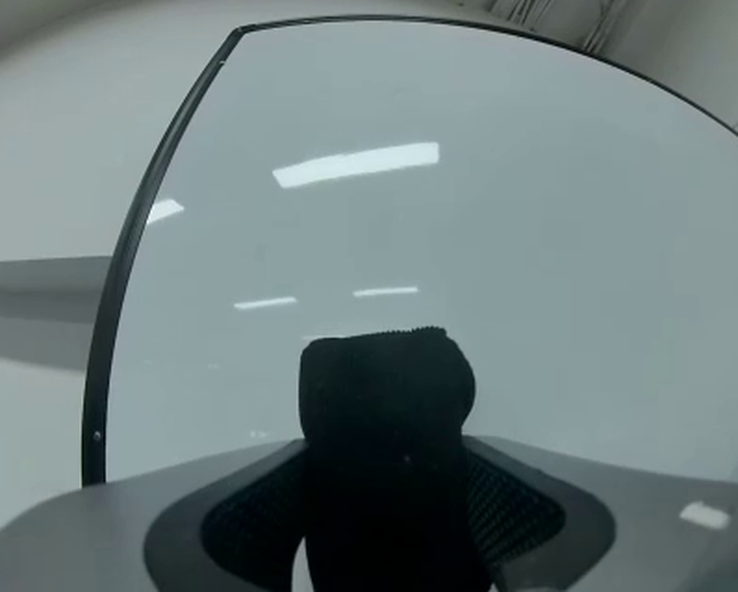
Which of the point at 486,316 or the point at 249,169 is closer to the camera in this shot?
the point at 486,316

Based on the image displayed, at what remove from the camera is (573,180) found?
17.1cm

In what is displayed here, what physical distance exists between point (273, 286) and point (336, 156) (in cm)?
9.8

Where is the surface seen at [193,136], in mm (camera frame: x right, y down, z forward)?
(-149, -135, 201)

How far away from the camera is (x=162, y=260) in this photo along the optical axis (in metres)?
0.16

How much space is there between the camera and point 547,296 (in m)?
0.14

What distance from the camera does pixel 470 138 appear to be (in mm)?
184

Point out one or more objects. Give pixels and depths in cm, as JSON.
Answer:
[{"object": "eraser", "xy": [388, 474], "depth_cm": 8.2}]

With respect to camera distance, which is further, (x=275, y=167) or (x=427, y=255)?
(x=275, y=167)

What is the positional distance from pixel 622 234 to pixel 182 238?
0.997 feet

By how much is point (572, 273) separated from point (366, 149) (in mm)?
156

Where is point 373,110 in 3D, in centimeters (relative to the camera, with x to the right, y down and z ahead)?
(0.2, -14.4, 19.6)

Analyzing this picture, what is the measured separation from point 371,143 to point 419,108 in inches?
2.30

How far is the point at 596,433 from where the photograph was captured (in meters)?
0.11

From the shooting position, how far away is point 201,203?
0.576 feet

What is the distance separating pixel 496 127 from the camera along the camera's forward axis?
18.9cm

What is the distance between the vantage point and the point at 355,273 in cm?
14.9
